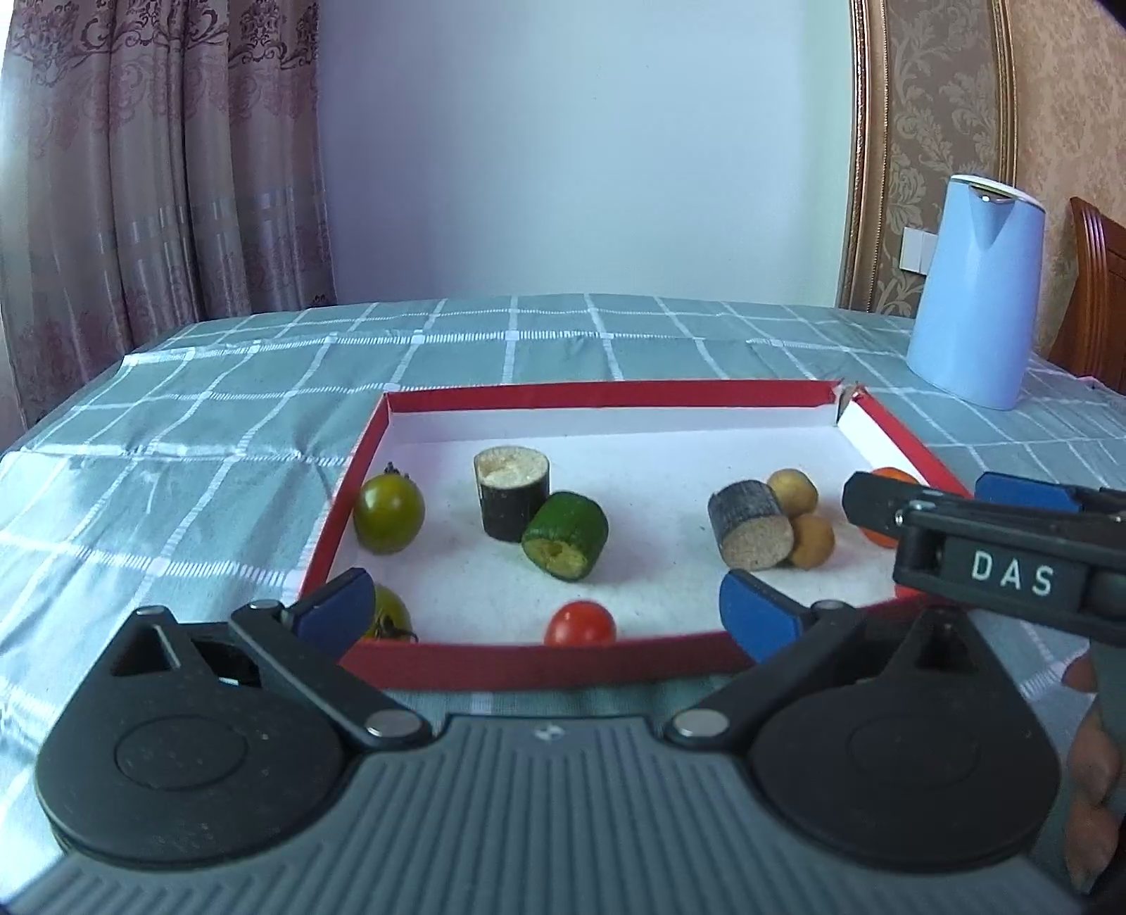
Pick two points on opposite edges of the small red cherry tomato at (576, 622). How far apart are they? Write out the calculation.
Real size ≈ 2.3 cm
Edge pixels: (548, 623), (615, 622)
Size in pixels = √((615 − 548)² + (623 − 622)²) = 67 px
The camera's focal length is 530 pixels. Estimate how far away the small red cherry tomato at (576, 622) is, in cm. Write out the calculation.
Depth = focal length × real size / size in pixels = 530 × 2.3 / 67 = 18.2 cm
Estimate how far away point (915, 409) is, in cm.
38.4
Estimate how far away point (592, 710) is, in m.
0.169
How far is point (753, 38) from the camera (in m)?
0.782
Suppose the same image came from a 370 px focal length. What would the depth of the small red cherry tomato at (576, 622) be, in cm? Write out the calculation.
Depth = focal length × real size / size in pixels = 370 × 2.3 / 67 = 12.7 cm
